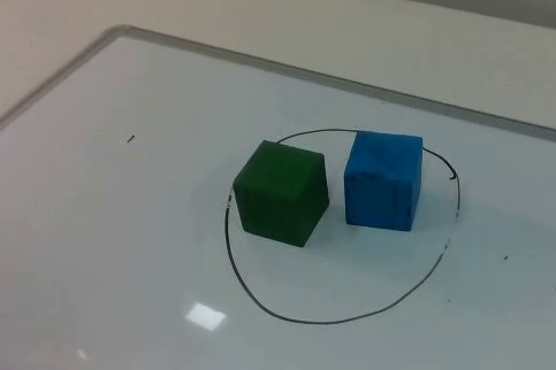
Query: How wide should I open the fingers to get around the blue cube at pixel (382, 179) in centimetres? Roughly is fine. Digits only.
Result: 5
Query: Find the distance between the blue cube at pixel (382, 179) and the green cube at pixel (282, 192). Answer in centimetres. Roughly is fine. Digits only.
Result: 7
